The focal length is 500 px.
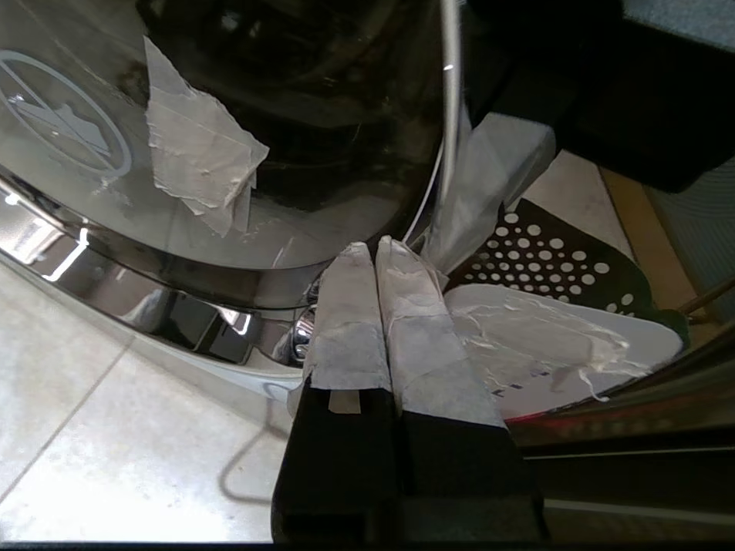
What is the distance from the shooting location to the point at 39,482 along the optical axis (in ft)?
1.87

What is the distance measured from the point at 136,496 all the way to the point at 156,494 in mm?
24

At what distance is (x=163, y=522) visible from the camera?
588 millimetres

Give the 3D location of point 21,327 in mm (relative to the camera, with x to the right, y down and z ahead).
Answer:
(-452, 67, 628)

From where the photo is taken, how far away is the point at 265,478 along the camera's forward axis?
0.64 metres

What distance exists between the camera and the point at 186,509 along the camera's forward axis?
0.60 meters

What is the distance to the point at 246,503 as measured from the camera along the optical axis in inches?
24.33

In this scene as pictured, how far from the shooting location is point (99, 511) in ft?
1.89

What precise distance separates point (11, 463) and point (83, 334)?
0.17m

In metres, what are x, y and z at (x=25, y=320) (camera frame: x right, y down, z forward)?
(-0.450, 0.058, 0.631)

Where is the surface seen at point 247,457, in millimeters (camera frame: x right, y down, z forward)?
(-155, 233, 638)

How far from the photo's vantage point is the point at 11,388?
0.60 m

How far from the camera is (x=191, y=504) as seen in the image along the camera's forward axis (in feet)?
1.98

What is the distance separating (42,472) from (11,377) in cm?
12.5

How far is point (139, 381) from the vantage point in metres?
0.64
